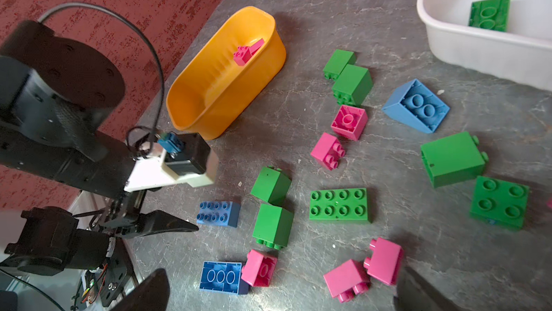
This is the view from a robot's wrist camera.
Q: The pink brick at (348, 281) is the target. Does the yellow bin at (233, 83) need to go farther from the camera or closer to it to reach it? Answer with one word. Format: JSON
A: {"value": "closer"}
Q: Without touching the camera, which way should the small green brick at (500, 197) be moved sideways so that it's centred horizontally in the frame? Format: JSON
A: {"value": "left"}
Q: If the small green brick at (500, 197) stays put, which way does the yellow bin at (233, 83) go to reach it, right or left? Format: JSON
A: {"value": "right"}
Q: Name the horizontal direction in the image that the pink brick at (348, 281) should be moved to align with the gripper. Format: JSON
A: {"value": "left"}
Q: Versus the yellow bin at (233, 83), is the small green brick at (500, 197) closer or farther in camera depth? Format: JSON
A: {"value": "closer"}
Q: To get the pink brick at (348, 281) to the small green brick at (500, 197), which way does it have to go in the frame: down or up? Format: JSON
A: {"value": "up"}
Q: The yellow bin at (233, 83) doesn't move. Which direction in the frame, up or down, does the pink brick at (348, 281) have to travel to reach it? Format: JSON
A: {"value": "up"}
